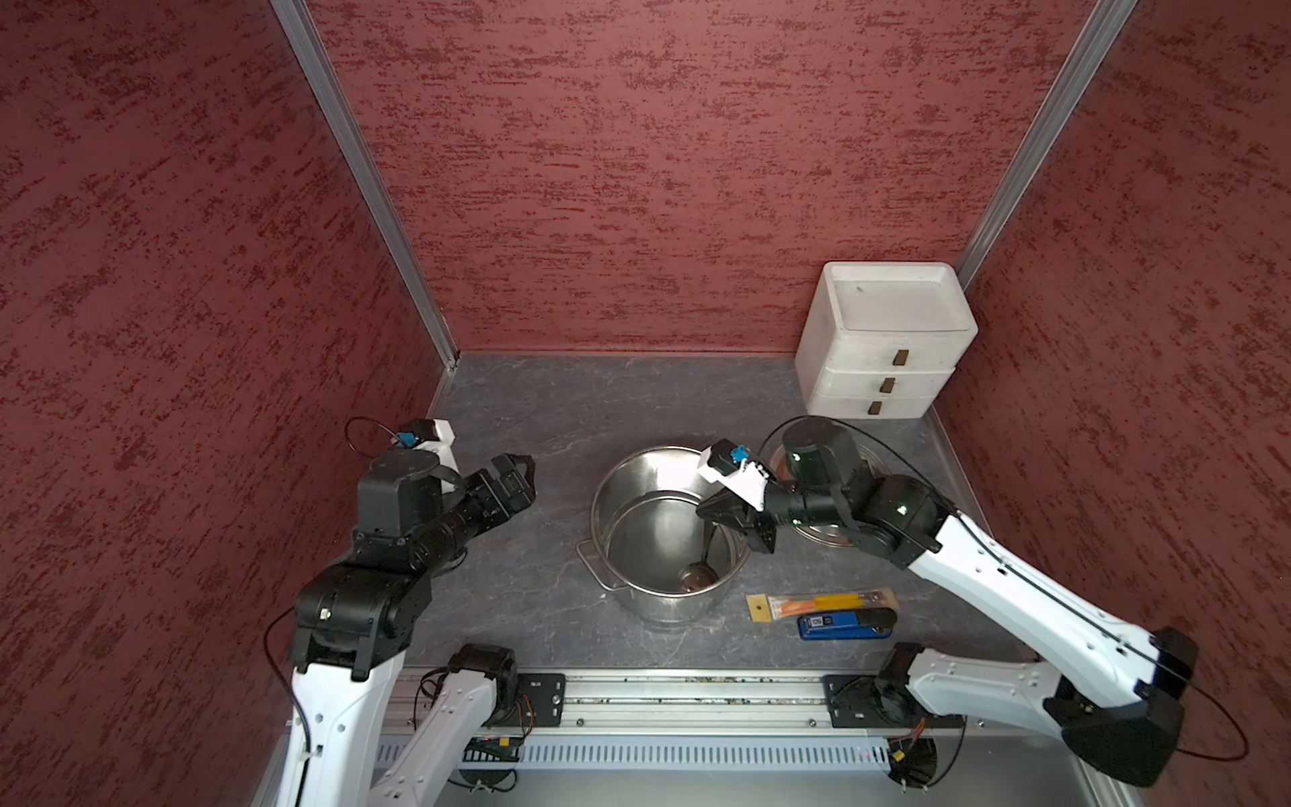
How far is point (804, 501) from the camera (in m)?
0.561
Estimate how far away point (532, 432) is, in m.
1.084
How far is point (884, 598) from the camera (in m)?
0.848
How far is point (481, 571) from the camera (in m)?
0.881
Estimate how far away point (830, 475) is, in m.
0.511
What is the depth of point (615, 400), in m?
1.140
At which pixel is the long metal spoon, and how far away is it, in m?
(553, 557), 0.905 m
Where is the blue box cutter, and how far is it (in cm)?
(858, 623), 78.9 cm
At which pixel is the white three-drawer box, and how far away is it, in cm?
(867, 361), 98.9 cm
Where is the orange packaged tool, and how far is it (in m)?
(763, 609), 0.835 m
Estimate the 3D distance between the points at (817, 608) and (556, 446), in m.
0.601
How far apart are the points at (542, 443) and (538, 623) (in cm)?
37.8
